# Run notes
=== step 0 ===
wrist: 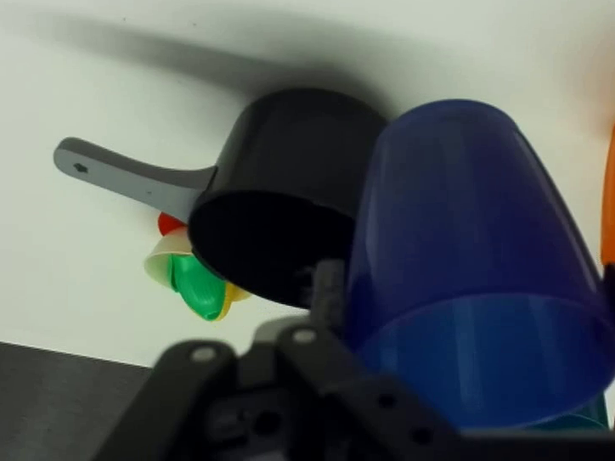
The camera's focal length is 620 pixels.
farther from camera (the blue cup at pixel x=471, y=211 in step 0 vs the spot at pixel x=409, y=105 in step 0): spot at pixel x=409, y=105 in step 0
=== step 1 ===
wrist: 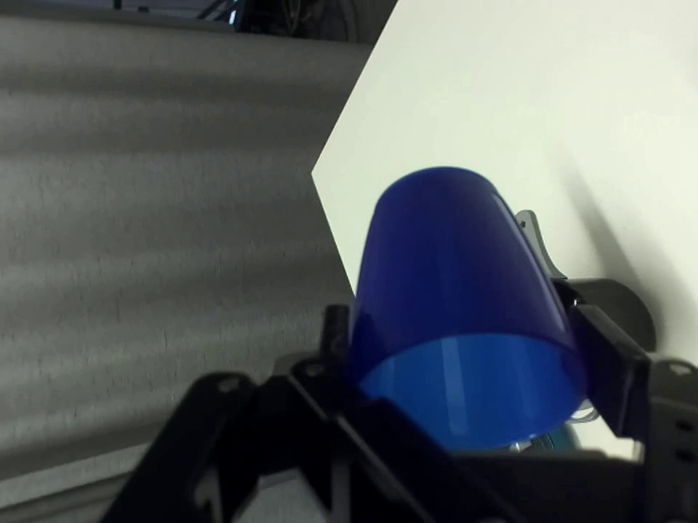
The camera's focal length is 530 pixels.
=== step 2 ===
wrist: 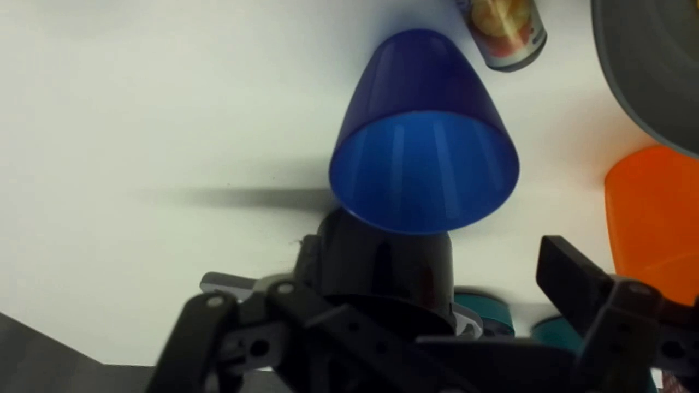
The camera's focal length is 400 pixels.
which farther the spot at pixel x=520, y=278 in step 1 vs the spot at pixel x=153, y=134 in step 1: spot at pixel x=153, y=134 in step 1
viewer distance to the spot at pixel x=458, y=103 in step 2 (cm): 14
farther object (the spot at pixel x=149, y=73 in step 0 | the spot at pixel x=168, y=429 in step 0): spot at pixel x=149, y=73 in step 0
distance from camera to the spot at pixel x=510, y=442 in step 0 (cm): 9
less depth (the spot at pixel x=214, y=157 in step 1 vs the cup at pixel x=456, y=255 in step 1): cup at pixel x=456, y=255 in step 1
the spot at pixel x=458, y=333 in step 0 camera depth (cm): 19
